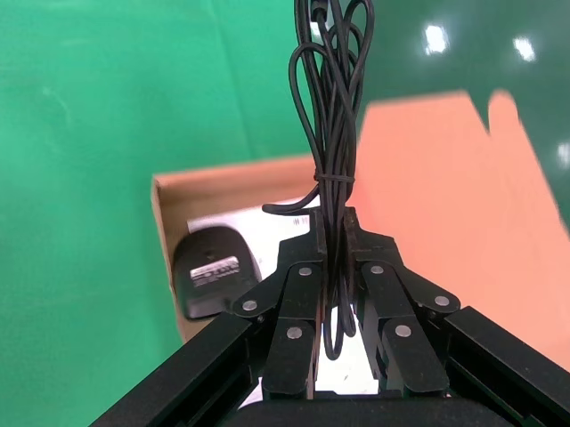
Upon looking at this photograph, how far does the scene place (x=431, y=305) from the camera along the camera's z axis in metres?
0.10

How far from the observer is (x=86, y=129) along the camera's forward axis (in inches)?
13.74

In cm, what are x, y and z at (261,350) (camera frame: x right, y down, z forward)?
(-0.6, 3.5, 9.9)

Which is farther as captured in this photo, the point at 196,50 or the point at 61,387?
the point at 196,50

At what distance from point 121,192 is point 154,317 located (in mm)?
111

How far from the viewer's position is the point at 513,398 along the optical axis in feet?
0.25

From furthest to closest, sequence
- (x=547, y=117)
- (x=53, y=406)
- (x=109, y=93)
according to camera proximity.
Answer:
(x=547, y=117) > (x=109, y=93) > (x=53, y=406)

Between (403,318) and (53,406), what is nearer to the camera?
(403,318)

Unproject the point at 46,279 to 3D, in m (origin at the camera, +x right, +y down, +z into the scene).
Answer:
(-0.179, 0.050, 0.301)

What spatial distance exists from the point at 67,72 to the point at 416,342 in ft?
1.26

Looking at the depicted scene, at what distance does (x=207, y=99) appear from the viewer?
0.41 metres

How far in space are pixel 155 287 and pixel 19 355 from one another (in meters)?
0.10

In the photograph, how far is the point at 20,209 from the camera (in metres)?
0.31

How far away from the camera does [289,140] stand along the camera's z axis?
439 mm

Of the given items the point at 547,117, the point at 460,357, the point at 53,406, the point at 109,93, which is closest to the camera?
the point at 460,357

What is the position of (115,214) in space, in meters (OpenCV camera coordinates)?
(-0.142, 0.001, 0.336)

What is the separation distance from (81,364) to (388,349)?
28.4cm

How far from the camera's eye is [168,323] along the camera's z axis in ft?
1.07

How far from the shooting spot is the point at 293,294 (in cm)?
10.3

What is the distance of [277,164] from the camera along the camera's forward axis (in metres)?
0.39

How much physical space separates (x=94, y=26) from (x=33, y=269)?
235mm

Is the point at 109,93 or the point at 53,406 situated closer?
the point at 53,406

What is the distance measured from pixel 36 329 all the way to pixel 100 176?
12.9 centimetres
